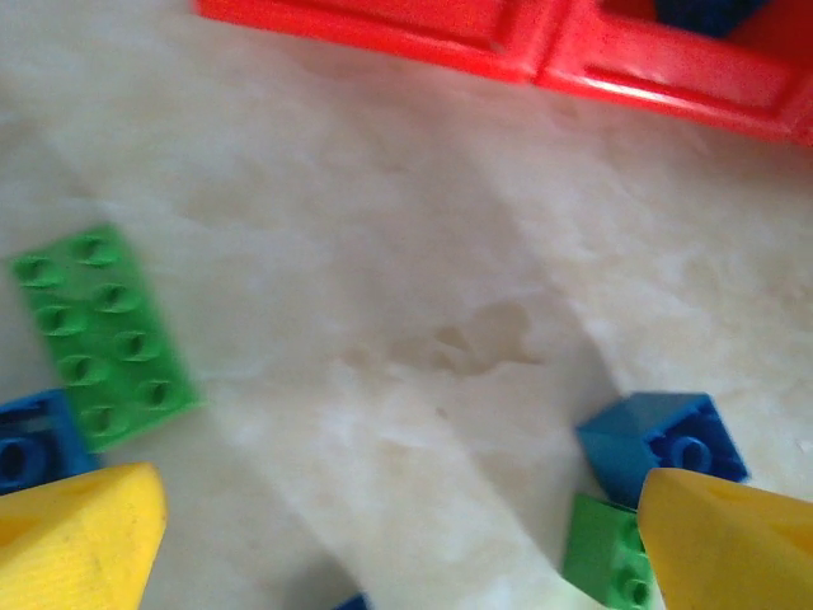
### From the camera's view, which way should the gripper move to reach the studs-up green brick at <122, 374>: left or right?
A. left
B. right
A. left

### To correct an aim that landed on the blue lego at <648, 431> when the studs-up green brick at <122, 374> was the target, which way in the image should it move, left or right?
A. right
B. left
B. left

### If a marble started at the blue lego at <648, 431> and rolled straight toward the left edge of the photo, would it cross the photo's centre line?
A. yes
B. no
A. yes

